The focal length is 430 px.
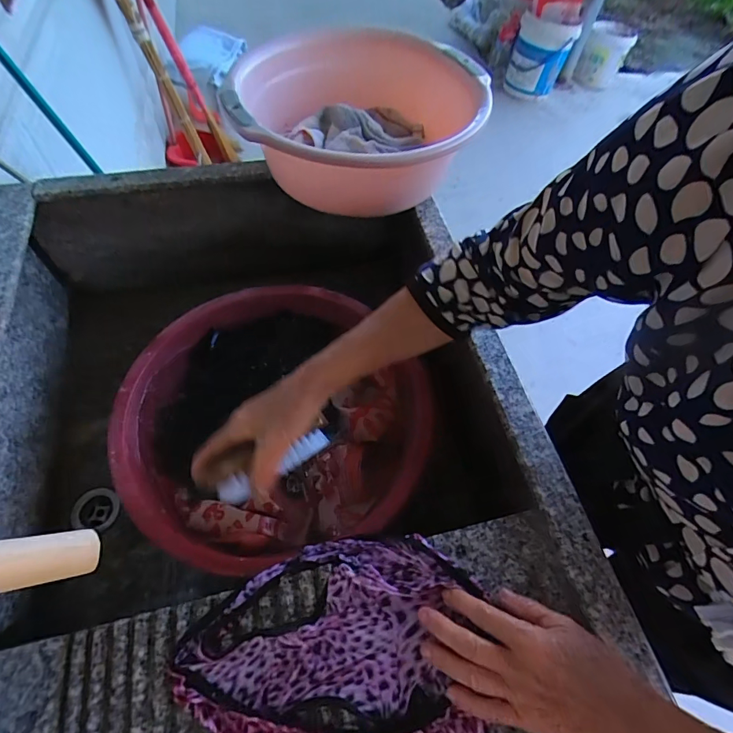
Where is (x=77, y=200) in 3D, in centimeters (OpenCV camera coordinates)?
(-38.8, -22.3, 58.0)

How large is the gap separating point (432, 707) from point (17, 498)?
51.0cm

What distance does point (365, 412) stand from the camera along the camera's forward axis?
0.557m

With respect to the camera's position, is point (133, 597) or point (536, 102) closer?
point (133, 597)

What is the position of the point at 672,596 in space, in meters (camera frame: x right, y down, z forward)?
(0.259, 0.195, 0.366)

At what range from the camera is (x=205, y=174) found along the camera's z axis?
601 mm

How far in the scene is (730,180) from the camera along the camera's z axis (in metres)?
0.187

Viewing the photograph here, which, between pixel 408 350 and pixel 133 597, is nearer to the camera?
pixel 408 350

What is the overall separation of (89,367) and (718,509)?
2.596 feet

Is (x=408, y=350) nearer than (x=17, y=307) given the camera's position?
Yes

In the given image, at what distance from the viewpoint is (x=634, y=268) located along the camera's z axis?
24.0 cm

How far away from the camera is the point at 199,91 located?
1668 millimetres

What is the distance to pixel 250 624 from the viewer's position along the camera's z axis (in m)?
0.391

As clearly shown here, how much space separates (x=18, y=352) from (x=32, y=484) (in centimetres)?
16.8

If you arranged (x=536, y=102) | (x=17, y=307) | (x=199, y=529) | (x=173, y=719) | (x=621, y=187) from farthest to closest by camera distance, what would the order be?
(x=536, y=102), (x=17, y=307), (x=199, y=529), (x=173, y=719), (x=621, y=187)

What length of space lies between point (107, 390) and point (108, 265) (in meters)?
0.199

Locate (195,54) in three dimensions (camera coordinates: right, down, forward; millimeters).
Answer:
(-630, -1150, 1591)

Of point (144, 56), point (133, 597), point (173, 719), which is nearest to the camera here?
point (173, 719)

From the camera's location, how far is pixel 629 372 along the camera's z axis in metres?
0.299

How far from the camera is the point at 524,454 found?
41.7 centimetres

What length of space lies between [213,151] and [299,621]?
1.811m

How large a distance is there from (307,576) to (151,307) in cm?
55.9

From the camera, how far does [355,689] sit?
357 millimetres
